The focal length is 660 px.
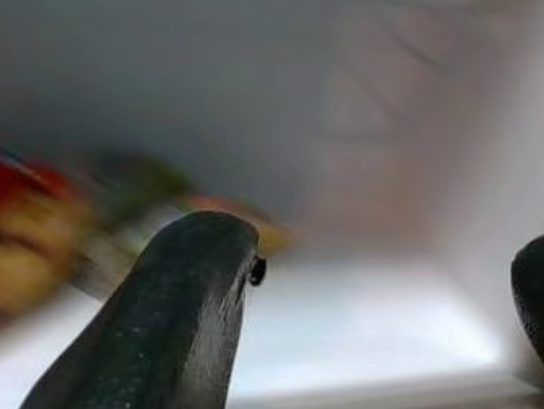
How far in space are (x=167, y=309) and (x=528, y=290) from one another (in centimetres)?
5.5

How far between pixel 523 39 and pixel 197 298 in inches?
13.43

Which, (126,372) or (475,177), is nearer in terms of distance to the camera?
(126,372)

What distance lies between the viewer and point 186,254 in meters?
0.08

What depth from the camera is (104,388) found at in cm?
6.3

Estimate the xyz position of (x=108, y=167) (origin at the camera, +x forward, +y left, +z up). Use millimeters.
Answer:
(419, 100, 23)

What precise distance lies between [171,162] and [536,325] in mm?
413

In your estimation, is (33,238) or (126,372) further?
(33,238)

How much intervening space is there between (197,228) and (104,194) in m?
0.32

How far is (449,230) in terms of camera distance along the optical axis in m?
0.44

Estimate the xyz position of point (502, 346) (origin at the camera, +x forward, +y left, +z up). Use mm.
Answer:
(369, -133, -82)

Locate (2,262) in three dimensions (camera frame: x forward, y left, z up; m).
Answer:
(0.351, 0.136, -0.029)

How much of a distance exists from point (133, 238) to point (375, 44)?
9.18 inches

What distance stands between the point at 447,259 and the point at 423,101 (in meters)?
0.12

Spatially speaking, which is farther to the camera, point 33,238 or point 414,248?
point 414,248

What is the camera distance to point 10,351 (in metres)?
0.34

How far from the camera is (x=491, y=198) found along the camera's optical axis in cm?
39.6

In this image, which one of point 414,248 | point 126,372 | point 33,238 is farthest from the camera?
point 414,248

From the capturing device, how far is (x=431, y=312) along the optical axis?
38.9cm

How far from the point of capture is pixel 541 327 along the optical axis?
92 millimetres

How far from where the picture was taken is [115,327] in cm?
6.9

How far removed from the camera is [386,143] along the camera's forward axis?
0.52 m

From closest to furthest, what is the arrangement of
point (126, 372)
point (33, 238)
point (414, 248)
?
point (126, 372) → point (33, 238) → point (414, 248)
